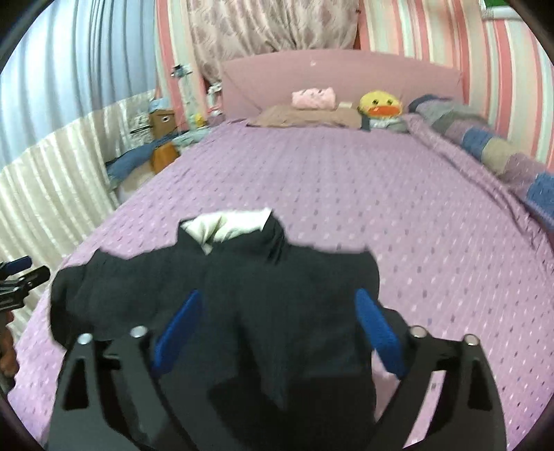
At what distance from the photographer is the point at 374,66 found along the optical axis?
108.5 centimetres

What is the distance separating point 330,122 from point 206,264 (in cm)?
115.7

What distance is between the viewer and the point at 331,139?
3.026 ft

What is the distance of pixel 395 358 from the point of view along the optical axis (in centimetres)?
6.2

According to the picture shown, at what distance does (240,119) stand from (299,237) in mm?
1384

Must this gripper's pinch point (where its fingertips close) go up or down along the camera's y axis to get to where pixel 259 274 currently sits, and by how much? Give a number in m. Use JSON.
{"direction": "down", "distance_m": 0.026}

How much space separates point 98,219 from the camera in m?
1.16

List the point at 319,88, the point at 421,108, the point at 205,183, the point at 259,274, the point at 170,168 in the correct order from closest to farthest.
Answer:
the point at 259,274 < the point at 205,183 < the point at 170,168 < the point at 421,108 < the point at 319,88

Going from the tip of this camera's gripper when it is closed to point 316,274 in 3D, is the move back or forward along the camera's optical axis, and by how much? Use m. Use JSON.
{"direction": "forward", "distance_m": 0.154}

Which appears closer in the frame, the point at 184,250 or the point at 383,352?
the point at 383,352

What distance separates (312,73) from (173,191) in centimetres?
128.6

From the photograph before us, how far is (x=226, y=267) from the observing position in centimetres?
30.2

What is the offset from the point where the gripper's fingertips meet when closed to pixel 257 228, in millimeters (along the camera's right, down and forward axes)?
(-36, -36, 245)

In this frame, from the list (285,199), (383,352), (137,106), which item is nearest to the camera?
(383,352)

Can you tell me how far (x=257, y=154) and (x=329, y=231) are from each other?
53.1cm

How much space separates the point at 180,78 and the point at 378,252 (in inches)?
85.10

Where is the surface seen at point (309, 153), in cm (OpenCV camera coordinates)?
(12.5, -28.7, 79.0)

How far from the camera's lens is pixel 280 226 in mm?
384

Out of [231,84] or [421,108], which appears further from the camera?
[231,84]

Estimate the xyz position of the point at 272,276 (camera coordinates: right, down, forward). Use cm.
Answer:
(-0.6, 6.4, 28.0)

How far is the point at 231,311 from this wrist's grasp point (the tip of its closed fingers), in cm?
14.5

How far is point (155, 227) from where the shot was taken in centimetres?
50.9

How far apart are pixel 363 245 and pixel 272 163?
1.550ft

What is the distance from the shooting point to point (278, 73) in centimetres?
128.5

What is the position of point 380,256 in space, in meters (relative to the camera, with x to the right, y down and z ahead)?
(0.192, 0.052, 0.363)

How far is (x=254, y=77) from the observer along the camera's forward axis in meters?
1.34

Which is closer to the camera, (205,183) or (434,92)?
(205,183)
